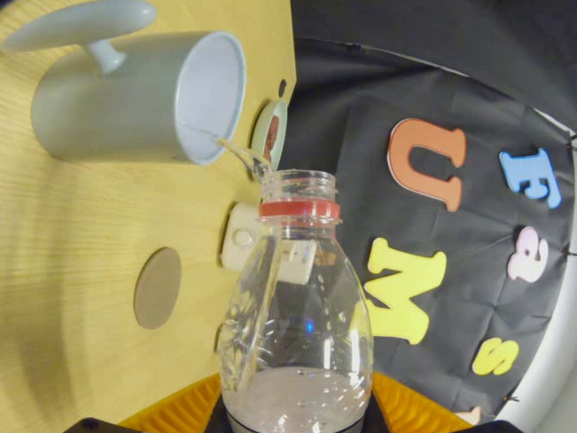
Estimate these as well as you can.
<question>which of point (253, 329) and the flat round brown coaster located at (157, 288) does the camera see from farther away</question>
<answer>The flat round brown coaster located at (157, 288).</answer>
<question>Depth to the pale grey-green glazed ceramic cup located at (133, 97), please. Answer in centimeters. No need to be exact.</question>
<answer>9 cm.</answer>
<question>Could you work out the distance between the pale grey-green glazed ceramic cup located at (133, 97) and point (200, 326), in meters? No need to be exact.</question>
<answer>0.44 m.</answer>
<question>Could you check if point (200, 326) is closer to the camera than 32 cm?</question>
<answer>No.</answer>
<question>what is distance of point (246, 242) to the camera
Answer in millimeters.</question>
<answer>458 mm.</answer>
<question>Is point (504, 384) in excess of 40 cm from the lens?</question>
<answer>Yes.</answer>
